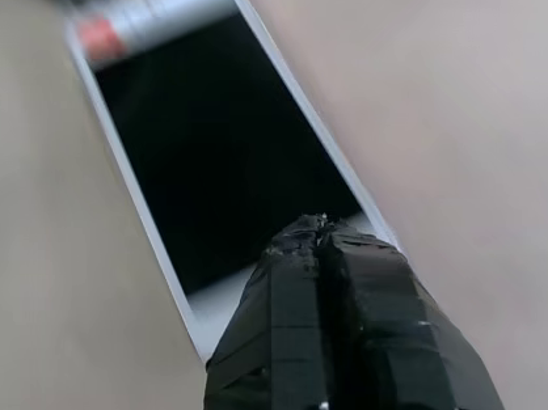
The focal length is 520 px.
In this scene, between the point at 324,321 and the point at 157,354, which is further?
the point at 157,354

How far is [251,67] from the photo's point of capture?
0.155 metres

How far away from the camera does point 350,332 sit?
64 mm

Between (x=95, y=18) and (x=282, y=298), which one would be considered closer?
(x=282, y=298)

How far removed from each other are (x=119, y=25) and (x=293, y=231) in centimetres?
10.7

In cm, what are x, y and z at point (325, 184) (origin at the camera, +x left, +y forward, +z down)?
(-1.4, 14.2, -0.6)

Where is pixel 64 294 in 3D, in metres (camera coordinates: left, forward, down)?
(0.056, 0.137, 0.024)

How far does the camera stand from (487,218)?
13.3cm

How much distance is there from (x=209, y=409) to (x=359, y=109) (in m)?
0.102

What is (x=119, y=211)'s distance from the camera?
144mm

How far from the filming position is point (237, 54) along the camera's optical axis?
0.156 metres

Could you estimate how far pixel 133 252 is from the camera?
14.0 centimetres

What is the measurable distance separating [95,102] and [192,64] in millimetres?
31

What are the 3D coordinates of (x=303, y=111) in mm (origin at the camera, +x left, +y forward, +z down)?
(-9, 150, -27)

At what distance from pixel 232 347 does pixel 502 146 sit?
4.12 inches

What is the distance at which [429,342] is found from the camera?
6.1 cm

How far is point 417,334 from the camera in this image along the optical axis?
2.45 inches

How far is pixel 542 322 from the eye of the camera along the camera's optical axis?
125 millimetres

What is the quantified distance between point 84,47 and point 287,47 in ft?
0.207

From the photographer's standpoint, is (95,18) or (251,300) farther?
(95,18)

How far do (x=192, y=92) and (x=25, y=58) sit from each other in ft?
0.183
